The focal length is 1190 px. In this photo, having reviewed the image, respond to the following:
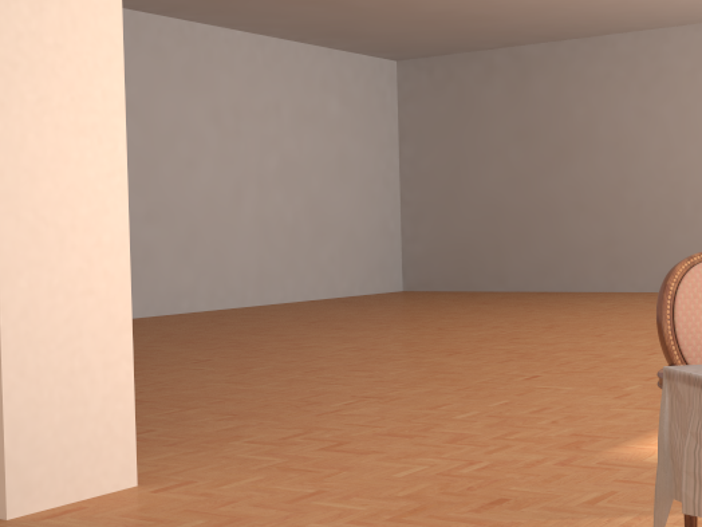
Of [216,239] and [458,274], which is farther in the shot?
[458,274]

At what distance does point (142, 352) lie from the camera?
1076cm

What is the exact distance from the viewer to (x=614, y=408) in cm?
659

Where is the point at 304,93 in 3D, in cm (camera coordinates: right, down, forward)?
(-72, -265, 1849)

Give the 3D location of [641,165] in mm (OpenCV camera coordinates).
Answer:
(4452, -1501, 18152)

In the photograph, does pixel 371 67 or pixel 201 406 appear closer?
pixel 201 406

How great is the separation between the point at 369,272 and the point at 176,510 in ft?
50.9

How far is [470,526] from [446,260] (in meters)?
16.2

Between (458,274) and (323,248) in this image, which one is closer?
(323,248)

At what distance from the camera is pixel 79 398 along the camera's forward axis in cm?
464

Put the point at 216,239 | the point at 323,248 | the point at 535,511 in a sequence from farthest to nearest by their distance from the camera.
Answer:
the point at 323,248 > the point at 216,239 > the point at 535,511

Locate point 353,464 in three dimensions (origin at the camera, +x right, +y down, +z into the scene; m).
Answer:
(0.01, 0.88, 5.20)

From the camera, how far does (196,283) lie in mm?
16422

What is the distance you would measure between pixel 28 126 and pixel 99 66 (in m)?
0.45

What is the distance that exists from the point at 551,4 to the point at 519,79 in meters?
3.53

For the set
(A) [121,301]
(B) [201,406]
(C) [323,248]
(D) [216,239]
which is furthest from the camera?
(C) [323,248]

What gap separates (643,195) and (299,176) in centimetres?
530

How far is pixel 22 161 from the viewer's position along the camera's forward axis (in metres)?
4.42

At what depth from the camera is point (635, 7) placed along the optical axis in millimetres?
16144

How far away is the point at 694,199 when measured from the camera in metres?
17.7

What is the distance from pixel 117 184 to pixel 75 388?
833mm

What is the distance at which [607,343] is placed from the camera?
33.6 feet

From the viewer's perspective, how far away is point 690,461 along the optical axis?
102 inches
